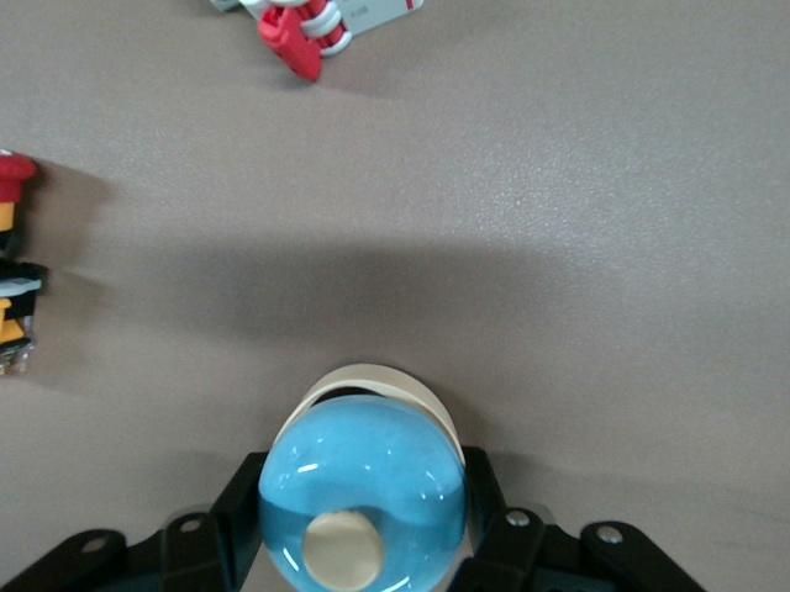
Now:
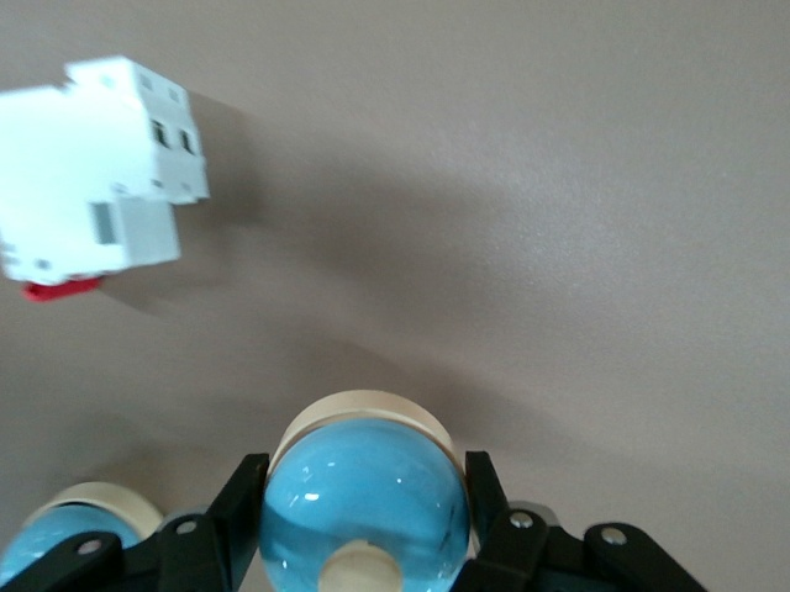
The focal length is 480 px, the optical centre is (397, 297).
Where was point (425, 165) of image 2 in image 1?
out of view
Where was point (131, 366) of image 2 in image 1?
[372, 181]
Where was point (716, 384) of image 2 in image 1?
out of view
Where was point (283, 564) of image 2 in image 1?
moved
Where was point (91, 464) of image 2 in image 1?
[333, 343]
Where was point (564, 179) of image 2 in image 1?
out of view
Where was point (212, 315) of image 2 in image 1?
[480, 70]
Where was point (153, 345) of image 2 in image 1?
[400, 140]
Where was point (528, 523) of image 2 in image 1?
on the gripper
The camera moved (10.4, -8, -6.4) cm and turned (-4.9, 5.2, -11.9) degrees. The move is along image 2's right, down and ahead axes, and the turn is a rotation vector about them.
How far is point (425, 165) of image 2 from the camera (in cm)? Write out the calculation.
In image 1: out of view, so can't triangulate
Depth by eye ≈ 18.3 cm
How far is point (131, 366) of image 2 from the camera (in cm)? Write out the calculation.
In image 1: (372, 181)
Lens distortion: small
With the camera's turn undone = (372, 181) rotated by (4.9, -5.2, 11.9) degrees = (357, 128)
Disparity in y = 128 - 366 = -238 px
Pixels from centre = 128 - 297 = -169 px
Depth = (focal length * move down - pixels from centre * move ahead) / disparity = (480 * (-8) - (-169) * (-6.4)) / (-238) = (-3840 - 1081.6) / (-238) = -4921.6 / (-238) = 20.7 cm
